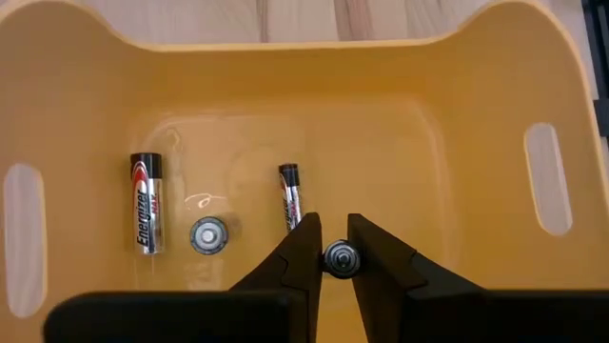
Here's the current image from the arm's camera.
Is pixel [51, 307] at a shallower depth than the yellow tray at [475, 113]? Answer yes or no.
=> Yes.
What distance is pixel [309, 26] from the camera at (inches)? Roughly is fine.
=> 7 in.
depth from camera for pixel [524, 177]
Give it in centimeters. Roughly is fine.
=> 14 cm.
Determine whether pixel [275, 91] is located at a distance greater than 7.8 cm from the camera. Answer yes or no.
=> Yes.
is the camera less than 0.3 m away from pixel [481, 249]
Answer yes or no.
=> Yes.
